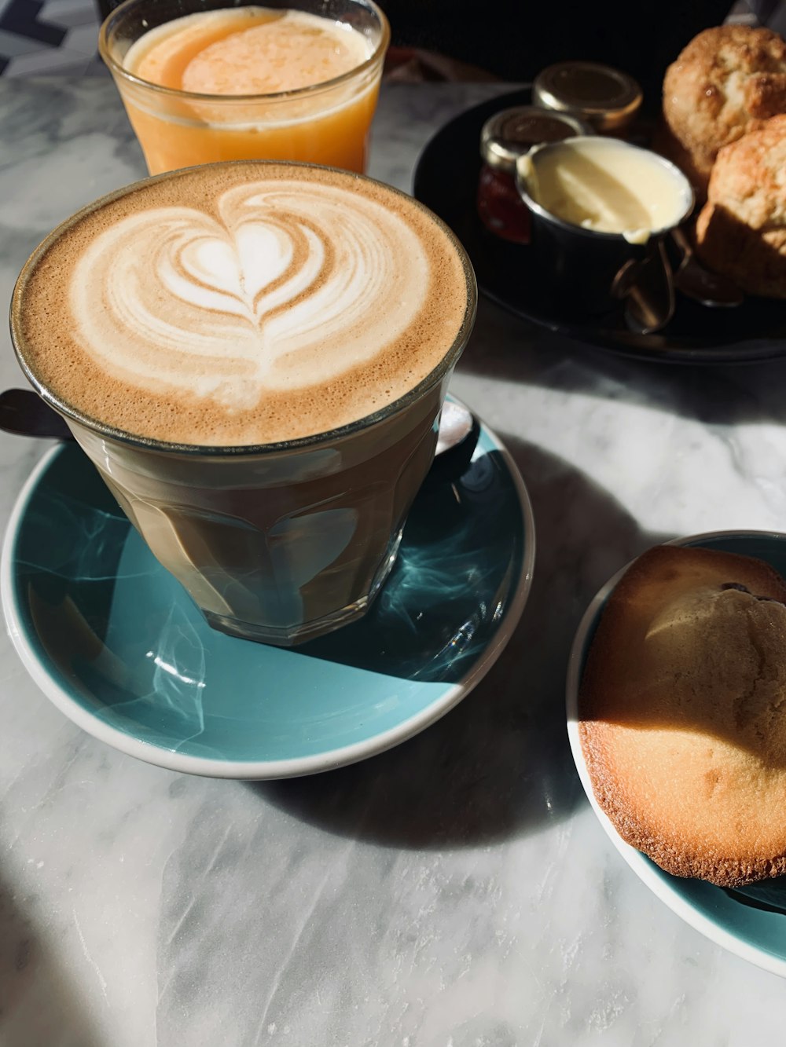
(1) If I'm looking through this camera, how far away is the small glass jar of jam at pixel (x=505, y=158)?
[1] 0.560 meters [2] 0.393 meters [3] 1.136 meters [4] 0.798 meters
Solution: [2]
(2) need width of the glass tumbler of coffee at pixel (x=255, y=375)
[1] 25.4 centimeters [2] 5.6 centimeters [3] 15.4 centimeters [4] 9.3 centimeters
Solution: [4]
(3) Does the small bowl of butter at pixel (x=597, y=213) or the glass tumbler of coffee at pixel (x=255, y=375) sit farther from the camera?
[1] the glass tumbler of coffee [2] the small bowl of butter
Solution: [2]
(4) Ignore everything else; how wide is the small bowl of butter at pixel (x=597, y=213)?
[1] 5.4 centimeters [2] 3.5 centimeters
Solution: [1]
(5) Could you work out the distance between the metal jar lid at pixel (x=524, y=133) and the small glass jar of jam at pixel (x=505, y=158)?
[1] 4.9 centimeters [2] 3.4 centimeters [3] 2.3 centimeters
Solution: [3]
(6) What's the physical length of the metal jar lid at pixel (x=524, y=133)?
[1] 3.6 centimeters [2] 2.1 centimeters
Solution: [1]
